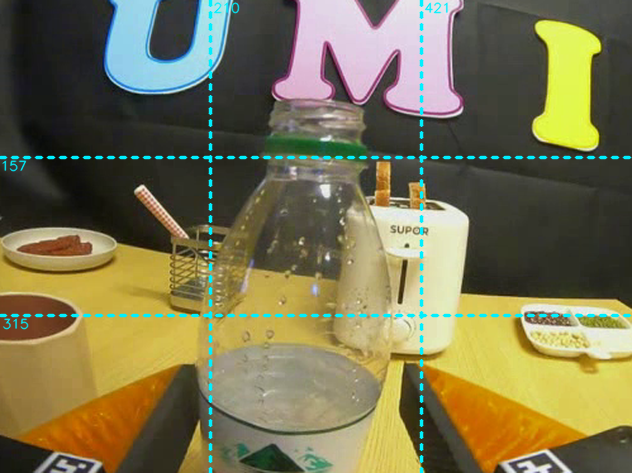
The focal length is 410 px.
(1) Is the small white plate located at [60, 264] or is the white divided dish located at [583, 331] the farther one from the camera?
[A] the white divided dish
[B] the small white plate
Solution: [B]
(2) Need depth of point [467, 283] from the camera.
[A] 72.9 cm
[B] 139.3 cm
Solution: [A]
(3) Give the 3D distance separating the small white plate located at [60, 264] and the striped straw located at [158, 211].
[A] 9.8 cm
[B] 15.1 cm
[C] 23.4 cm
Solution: [C]
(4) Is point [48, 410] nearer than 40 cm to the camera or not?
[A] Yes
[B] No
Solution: [A]
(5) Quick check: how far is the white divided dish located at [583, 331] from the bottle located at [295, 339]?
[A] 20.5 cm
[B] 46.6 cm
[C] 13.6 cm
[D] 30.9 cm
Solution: [B]
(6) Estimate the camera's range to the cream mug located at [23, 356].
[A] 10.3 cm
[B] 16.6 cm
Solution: [B]
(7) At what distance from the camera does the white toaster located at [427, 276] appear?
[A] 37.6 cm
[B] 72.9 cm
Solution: [A]
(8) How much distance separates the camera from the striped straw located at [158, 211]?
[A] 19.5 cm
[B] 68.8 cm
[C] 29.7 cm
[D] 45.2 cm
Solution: [D]
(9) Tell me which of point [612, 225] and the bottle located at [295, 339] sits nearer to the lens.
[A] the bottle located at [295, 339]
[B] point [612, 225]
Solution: [A]
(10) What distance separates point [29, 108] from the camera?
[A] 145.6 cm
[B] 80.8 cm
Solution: [B]
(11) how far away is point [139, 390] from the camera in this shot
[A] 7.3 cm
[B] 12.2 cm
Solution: [B]
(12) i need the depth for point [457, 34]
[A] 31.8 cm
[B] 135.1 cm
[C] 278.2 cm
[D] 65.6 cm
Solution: [D]
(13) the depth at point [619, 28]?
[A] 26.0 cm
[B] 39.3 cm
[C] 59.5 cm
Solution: [C]
